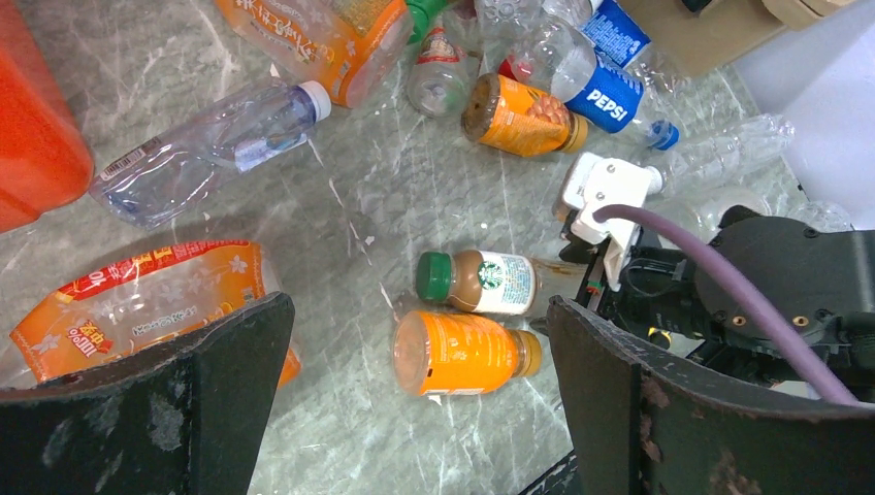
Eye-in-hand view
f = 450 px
Given a 9 cm finger opening, is the bottle at pixel (256, 123) narrow enough?
yes
In the photo, is the orange label at pixel (472, 351) right or left of the bottle at pixel (256, 123)?
right
Starting at the orange label at pixel (472, 351) in the picture, would you move down or up to reach the bottle at pixel (256, 123)?
up
